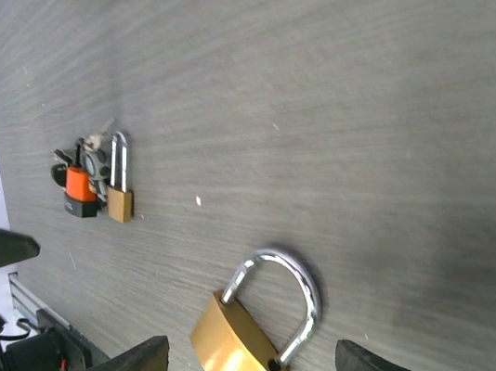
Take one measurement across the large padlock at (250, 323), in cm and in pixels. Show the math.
Actual span ≈ 6.1 cm
Edge pixels: (213, 294), (293, 356)
Apparent span = √((293 − 213)² + (356 − 294)²) = 101 px
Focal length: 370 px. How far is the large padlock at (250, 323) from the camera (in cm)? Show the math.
Distance = focal length × actual span / apparent span = 370 × 6.1 / 101 = 22.3 cm
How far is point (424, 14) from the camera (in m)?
0.119
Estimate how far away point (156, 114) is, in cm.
25.5
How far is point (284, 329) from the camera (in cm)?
20.9
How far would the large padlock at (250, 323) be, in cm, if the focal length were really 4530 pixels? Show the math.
Distance = focal length × actual span / apparent span = 4530 × 6.1 / 101 = 273.6 cm
